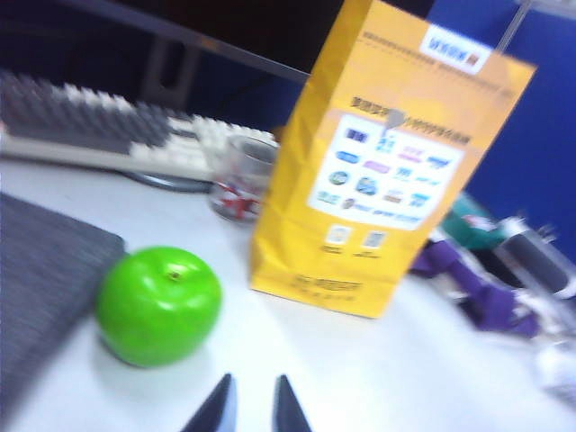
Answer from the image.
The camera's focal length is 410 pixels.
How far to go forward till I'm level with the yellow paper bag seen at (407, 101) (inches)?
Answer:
10.2
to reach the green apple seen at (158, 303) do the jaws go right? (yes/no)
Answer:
No
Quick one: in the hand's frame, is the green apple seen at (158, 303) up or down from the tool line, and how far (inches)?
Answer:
down by 3.4
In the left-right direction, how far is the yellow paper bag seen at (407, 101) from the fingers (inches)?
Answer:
right by 3.7
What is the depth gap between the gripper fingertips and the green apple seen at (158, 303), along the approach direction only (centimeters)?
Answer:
12.7
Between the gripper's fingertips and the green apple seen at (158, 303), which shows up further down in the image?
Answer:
The gripper's fingertips
